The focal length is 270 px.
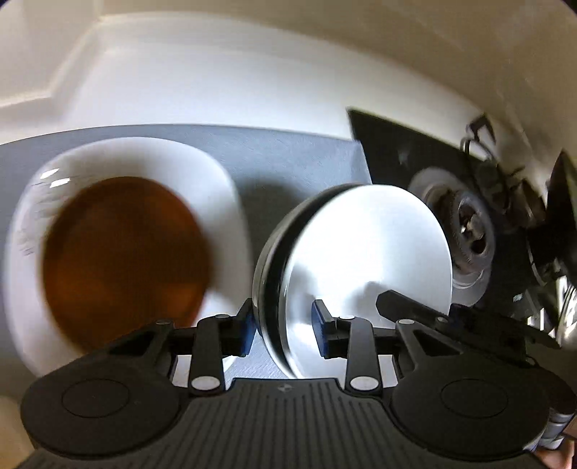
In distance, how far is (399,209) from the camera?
0.147 meters

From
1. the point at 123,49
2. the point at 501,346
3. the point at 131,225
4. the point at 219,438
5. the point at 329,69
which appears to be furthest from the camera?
the point at 329,69

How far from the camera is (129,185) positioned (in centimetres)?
19.5

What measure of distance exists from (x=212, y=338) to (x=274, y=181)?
7.64 inches

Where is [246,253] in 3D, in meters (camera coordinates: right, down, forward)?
(-0.030, 0.007, 0.206)

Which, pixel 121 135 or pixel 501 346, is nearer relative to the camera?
pixel 501 346

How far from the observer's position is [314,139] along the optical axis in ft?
0.930

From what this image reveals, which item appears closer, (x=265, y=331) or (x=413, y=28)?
(x=265, y=331)

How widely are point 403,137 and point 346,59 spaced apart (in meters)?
0.144

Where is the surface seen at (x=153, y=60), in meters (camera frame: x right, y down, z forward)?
(-0.170, -0.235, 0.257)

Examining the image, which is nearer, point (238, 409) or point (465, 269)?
point (238, 409)

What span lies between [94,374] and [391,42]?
0.459 meters

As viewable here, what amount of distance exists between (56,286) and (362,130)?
375 mm

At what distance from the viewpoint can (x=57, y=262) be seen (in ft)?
0.520

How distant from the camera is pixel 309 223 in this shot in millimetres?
125

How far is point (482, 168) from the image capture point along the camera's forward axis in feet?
1.347

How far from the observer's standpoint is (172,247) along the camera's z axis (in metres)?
0.199

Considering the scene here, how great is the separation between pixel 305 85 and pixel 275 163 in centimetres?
14.8

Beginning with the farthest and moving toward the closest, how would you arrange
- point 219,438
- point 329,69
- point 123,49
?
1. point 329,69
2. point 123,49
3. point 219,438

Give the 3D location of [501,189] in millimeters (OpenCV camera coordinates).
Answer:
(453, -112, 426)

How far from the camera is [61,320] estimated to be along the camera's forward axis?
0.148m

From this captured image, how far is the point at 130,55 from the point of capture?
249mm

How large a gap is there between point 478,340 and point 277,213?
194 mm
